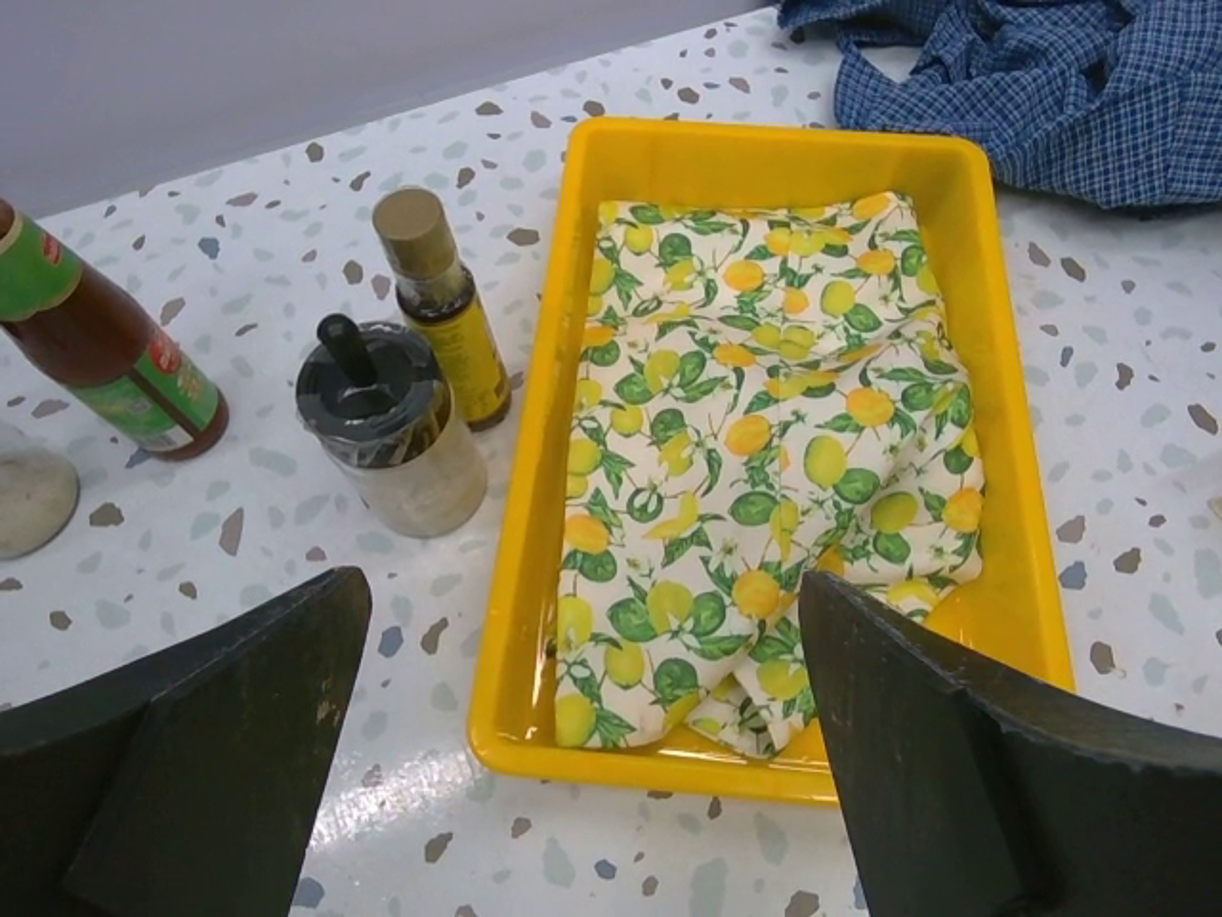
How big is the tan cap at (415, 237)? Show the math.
True span: about 3.7 cm
Edges: (399, 189), (429, 278)
Span in the image = sqrt((429 - 399)^2 + (278 - 189)^2) = 94 px
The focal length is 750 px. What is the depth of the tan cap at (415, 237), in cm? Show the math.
Depth = focal length * true span / span in the image = 750 * 3.7 / 94 = 29.5 cm
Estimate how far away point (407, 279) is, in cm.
31.9
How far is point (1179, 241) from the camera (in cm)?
48.3
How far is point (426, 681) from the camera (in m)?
0.37
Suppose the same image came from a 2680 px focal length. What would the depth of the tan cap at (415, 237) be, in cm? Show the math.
Depth = focal length * true span / span in the image = 2680 * 3.7 / 94 = 105.5 cm
